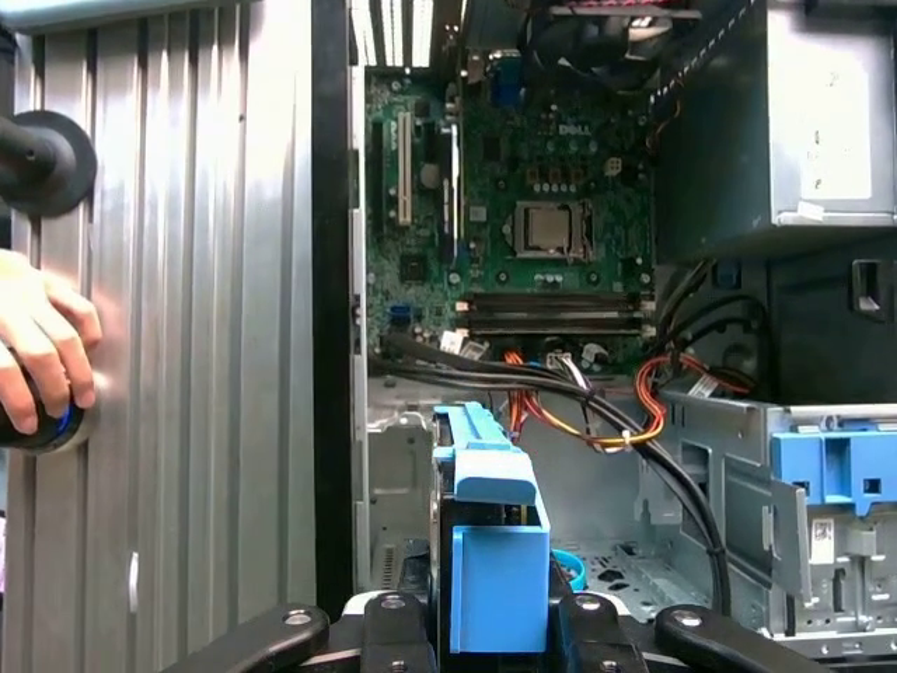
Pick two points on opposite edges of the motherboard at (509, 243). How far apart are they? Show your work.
True size ≈ 21.7 cm
Opposite edges: (509, 59), (509, 345)
Size in the image = 345 - 59 = 286 px
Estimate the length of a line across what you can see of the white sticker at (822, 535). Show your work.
True size ≈ 2.5 cm
Opposite edges: (822, 519), (822, 564)
Size in the image = 564 - 519 = 45 px
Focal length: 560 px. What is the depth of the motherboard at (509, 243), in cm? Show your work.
Distance = focal length · true size / size in the image = 560 · 21.7 / 286 = 42.5 cm
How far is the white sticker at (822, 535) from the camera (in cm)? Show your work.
Distance = focal length · true size / size in the image = 560 · 2.5 / 45 = 31.1 cm
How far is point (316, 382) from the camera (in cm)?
27.9
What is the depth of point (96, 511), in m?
0.44
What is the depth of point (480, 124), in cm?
44.6
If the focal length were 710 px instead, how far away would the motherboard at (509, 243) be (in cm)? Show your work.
Distance = focal length · true size / size in the image = 710 · 21.7 / 286 = 53.9 cm
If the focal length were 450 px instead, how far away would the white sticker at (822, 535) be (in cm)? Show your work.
Distance = focal length · true size / size in the image = 450 · 2.5 / 45 = 25.0 cm
